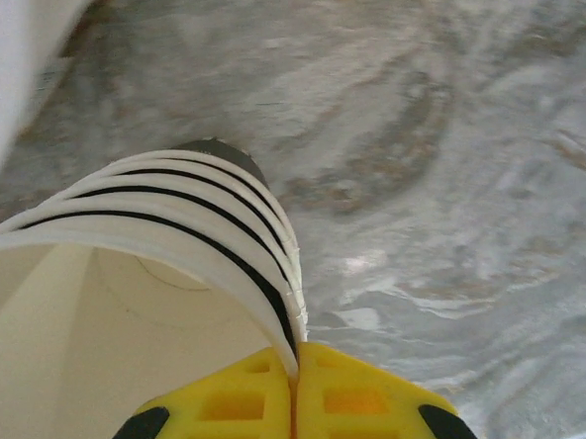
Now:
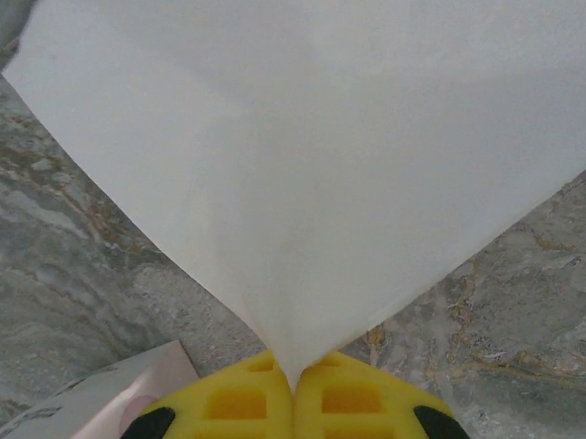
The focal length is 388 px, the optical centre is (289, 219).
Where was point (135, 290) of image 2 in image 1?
out of view
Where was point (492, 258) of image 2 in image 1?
[135, 133]
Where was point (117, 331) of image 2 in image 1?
out of view
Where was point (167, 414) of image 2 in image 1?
on the gripper
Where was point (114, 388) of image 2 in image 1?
out of view
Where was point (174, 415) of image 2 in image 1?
on the gripper
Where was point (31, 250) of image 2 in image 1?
out of view
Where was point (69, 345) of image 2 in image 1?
out of view
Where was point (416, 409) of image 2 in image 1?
on the gripper
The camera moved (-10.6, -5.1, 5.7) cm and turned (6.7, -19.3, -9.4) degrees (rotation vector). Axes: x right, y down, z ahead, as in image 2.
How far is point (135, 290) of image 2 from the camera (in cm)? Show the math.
Same point in image 1: out of view, so can't triangulate
Depth ≈ 26.4 cm
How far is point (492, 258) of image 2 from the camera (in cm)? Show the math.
Same point in image 1: (135, 133)
Lens distortion: small
Corrected for the turn = (135, 133) rotated by (-6.7, 19.3, 9.4) degrees = (285, 172)
Disparity in x = 285 − 492 = -207 px
Pixels from centre = 285 − 289 = -4 px
Depth = (focal length × move right − pixels from centre × move ahead) / disparity = (388 × (-10.6) − (-4) × 5.7) / (-207) = (-4112.8 − (-22.8)) / (-207) = -4090 / (-207) = 19.8 cm
